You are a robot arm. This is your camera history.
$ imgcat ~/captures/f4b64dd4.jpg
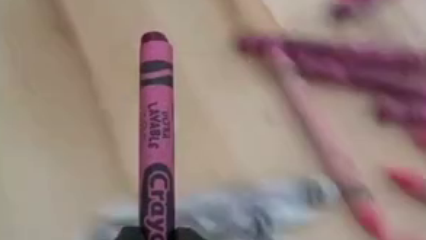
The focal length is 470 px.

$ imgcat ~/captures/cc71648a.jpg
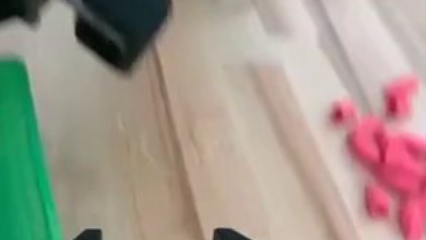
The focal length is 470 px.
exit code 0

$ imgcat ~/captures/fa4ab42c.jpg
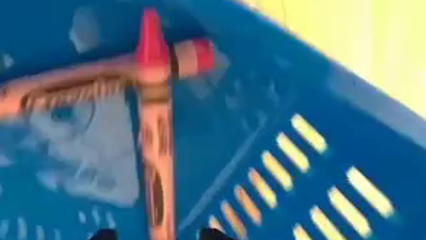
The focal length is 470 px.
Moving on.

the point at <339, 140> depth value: 14 cm
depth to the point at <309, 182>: 14 cm
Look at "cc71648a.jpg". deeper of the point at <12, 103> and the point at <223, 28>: the point at <223, 28>
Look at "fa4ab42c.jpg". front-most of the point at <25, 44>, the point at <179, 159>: the point at <25, 44>
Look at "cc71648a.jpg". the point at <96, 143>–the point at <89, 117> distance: 2 cm
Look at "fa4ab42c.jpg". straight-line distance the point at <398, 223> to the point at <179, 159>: 6 cm
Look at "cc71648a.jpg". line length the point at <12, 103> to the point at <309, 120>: 20 cm
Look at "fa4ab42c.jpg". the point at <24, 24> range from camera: 11 cm
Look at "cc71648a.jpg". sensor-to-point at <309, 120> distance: 34 cm
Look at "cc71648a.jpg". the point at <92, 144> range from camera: 28 cm
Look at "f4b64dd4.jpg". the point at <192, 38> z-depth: 23 cm
